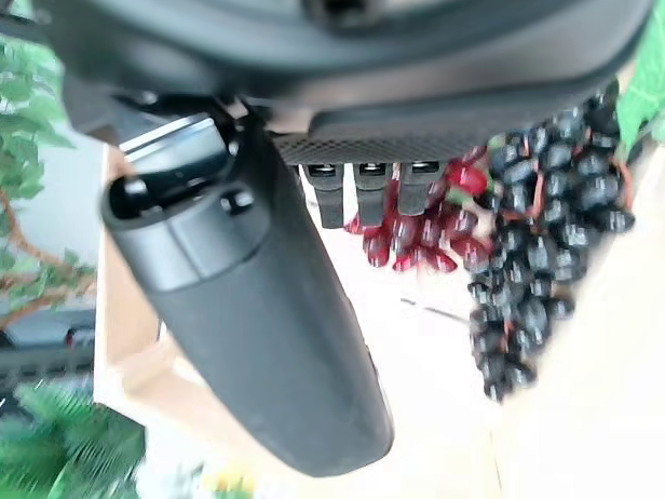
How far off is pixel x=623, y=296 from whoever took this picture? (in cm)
20.0 centimetres

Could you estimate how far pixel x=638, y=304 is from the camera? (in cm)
19.4 centimetres

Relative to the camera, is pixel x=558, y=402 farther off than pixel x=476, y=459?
no

